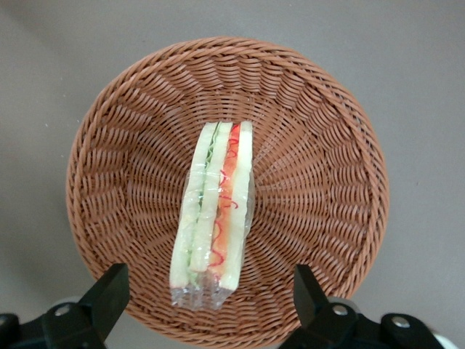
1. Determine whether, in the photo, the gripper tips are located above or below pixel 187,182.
Below.
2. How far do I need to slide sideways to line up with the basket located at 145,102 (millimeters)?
Left: 71 mm.
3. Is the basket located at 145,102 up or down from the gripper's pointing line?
Up.
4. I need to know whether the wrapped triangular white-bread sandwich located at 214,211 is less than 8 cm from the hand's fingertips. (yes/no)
Yes.
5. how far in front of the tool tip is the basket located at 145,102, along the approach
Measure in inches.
~4.8 in.
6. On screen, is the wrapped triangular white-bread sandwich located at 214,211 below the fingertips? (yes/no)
No.
